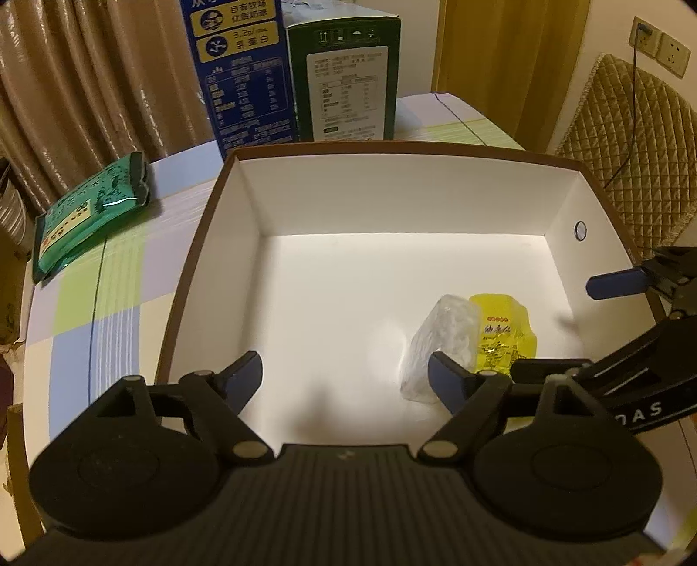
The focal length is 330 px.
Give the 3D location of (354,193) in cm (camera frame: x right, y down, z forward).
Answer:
(0.5, -8.3, 29.0)

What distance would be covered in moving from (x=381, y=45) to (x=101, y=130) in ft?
3.769

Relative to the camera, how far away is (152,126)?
0.986 m

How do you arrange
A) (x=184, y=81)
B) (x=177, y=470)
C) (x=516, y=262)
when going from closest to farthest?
1. (x=177, y=470)
2. (x=516, y=262)
3. (x=184, y=81)

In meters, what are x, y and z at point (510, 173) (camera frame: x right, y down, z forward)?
(0.142, -0.098, 0.251)

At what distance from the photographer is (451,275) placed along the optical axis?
31.0 cm

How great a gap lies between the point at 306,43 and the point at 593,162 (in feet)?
2.834

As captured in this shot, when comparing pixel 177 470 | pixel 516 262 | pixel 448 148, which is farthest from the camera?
pixel 516 262

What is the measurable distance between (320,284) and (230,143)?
0.576 feet

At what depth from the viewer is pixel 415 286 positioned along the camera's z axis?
0.306 m

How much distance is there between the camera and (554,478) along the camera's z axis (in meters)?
0.046

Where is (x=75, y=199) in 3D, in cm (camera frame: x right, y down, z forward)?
(-38.7, -12.1, 32.7)

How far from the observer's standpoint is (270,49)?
23.7 cm

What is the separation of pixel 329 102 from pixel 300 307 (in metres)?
0.214

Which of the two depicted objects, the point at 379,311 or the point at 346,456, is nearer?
the point at 346,456

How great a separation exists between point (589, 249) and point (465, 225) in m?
0.133

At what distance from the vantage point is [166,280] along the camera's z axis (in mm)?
312

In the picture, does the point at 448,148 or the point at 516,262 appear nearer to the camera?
the point at 448,148

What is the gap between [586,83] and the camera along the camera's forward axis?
57.5cm

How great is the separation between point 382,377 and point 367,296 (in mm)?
77

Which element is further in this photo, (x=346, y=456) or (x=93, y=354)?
(x=93, y=354)

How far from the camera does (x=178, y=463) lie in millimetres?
52

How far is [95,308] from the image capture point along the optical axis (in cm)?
29.4
